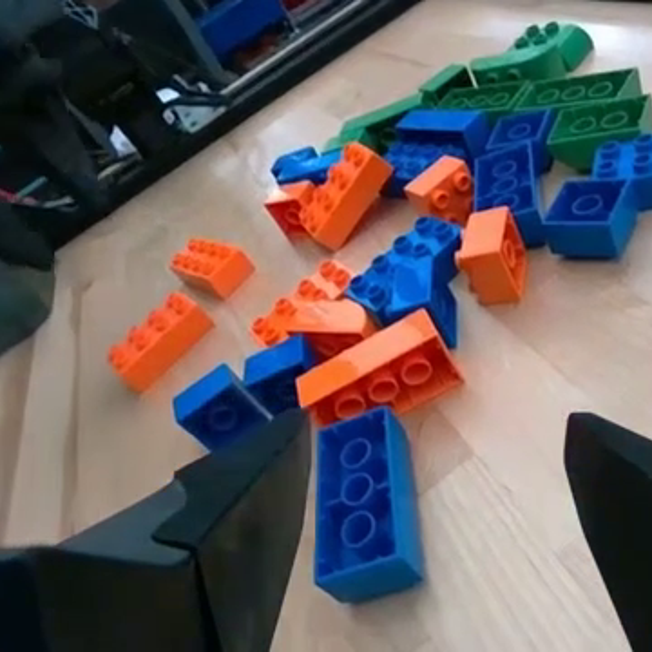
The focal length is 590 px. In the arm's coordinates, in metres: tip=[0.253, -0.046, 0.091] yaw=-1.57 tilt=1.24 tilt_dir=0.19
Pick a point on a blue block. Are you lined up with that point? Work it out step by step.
Blue block: at (370, 551)
Going straight down, the gripper lands at: (594, 626)
Gap right in the image: about -0.063 m
Gap up in the image: about 0.028 m
Image right, in the arm's axes = (cos(yaw), sin(yaw)) = (cos(-1.57), sin(-1.57)) = (0.001, -1.000)
Image up, in the arm's axes = (-sin(yaw), cos(yaw)) = (1.000, 0.001)
Move = gap right * image right + gap up * image up = -0.063 * (0.001, -1.000) + 0.028 * (1.000, 0.001) = (0.028, 0.063) m
Target = tip + move = (0.253, -0.046) + (0.028, 0.063) = (0.281, 0.017) m
Length of the move = sqrt(0.028^2 + 0.063^2) = 0.069 m
Lined up (within 0.02 m)? 0.069 >= 0.02, so no
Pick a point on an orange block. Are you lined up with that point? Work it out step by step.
Orange block: at (160, 341)
Going straight down, the gripper lands at: (594, 626)
Gap right in the image: about -0.214 m
Gap up in the image: about 0.198 m
Image right, in the arm's axes = (cos(yaw), sin(yaw)) = (cos(-1.57), sin(-1.57)) = (0.001, -1.000)
Image up, in the arm's axes = (-sin(yaw), cos(yaw)) = (1.000, 0.001)
Move = gap right * image right + gap up * image up = -0.214 * (0.001, -1.000) + 0.198 * (1.000, 0.001) = (0.198, 0.214) m
Target = tip + move = (0.253, -0.046) + (0.198, 0.214) = (0.451, 0.168) m
Length of the move = sqrt(0.198^2 + 0.214^2) = 0.292 m
Lined up (within 0.02 m)? 0.292 >= 0.02, so no
